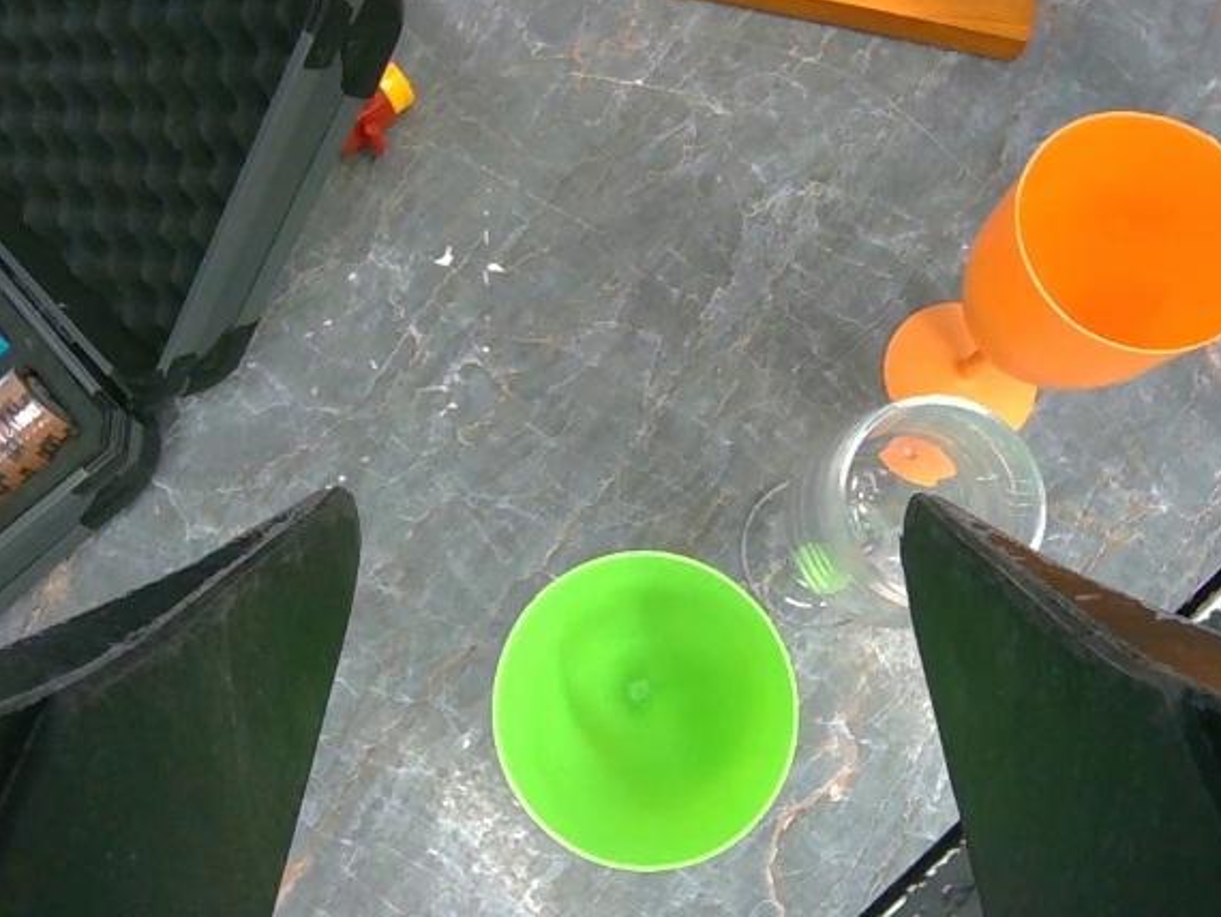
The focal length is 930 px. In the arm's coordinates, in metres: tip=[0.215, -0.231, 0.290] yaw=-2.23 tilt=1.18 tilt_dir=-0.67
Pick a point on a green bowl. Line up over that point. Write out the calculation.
Green bowl: pixel (647, 680)
Spot straight below the gripper: (634, 606)
Gap right in the image ≈ 0.005 m
Gap up in the image ≈ -0.023 m
Image right, in the arm's axes = (cos(yaw), sin(yaw)) = (cos(-2.23), sin(-2.23)) = (-0.612, -0.790)
Image up, in the arm's axes = (-sin(yaw), cos(yaw)) = (0.790, -0.612)
Move = gap right × image right + gap up × image up = 0.005 × (-0.612, -0.790) + (-0.023) × (0.790, -0.612) = (-0.021, 0.010) m
Target = tip + move = (0.215, -0.231) + (-0.021, 0.010) = (0.194, -0.221) m
Length of the move = √((-0.021)² + 0.010²) = 0.023 m
Lined up before the move (within 0.02 m)? 0.023 ≥ 0.02, so no
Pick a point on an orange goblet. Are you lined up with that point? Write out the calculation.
Orange goblet: pixel (1121, 262)
Spot straight below the gripper: (634, 606)
Gap right in the image ≈ 0.181 m
Gap up in the image ≈ 0.122 m
Image right, in the arm's axes = (cos(yaw), sin(yaw)) = (cos(-2.23), sin(-2.23)) = (-0.612, -0.790)
Image up, in the arm's axes = (-sin(yaw), cos(yaw)) = (0.790, -0.612)
Move = gap right × image right + gap up × image up = 0.181 × (-0.612, -0.790) + 0.122 × (0.790, -0.612) = (-0.014, -0.218) m
Target = tip + move = (0.215, -0.231) + (-0.014, -0.218) = (0.201, -0.449) m
Length of the move = √((-0.014)² + (-0.218)²) = 0.218 m
Lined up (within 0.02 m)? 0.218 ≥ 0.02, so no
